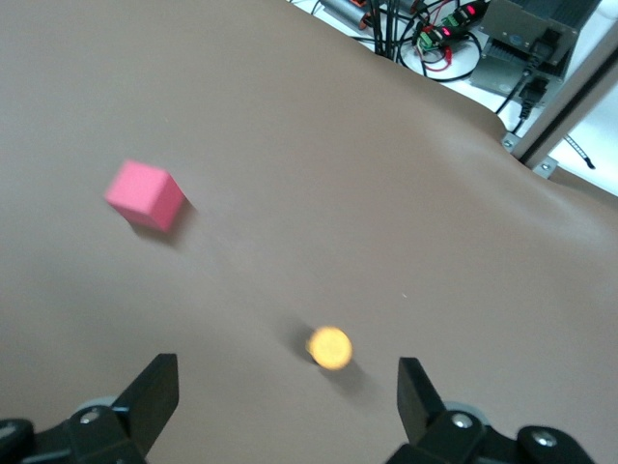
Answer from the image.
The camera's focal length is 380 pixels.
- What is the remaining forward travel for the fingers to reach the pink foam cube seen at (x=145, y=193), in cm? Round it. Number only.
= 29
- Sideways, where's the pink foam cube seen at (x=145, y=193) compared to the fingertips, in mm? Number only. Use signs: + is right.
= -191
